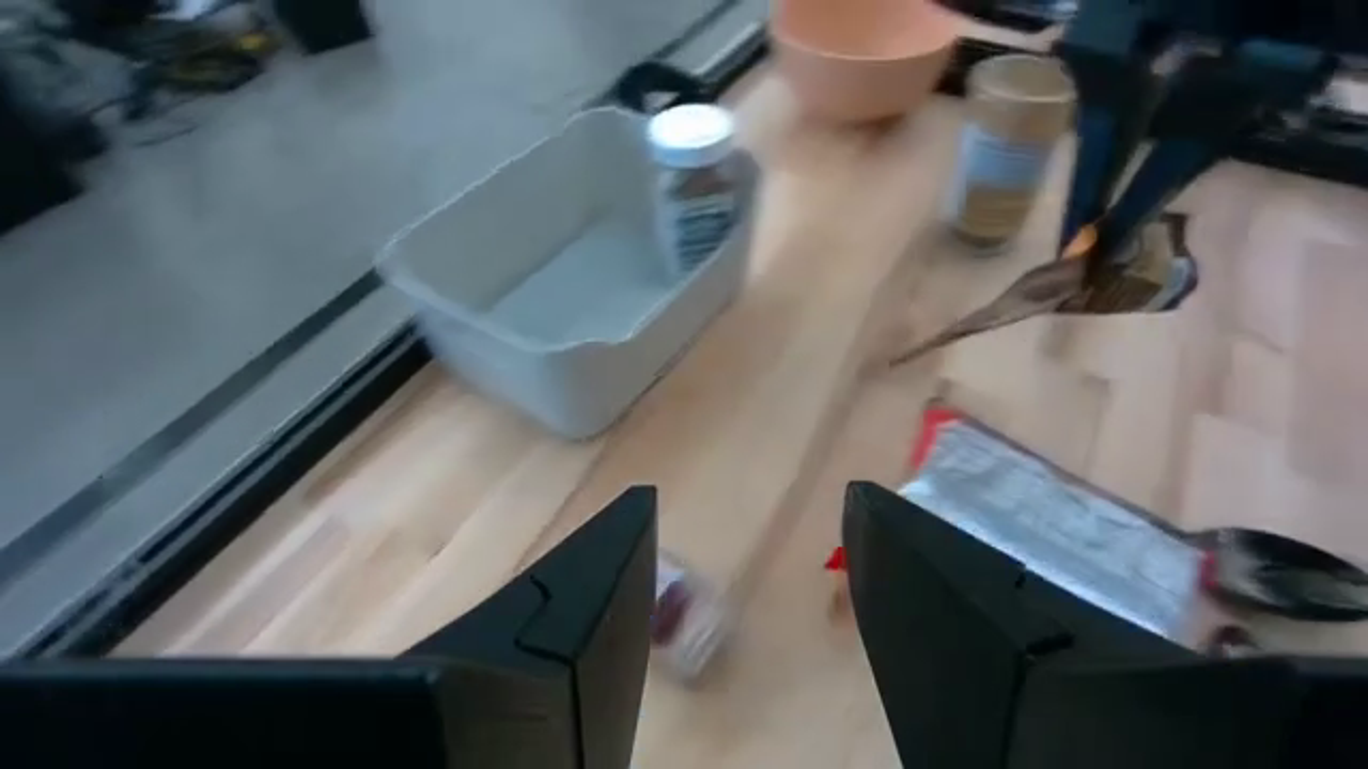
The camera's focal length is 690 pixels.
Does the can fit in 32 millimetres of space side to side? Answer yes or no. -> no
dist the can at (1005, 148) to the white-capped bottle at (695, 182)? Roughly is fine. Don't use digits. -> one hundred eighty-eight millimetres
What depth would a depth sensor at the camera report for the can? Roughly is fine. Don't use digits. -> four hundred seven millimetres
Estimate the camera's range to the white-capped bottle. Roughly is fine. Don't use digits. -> three hundred eighty-two millimetres
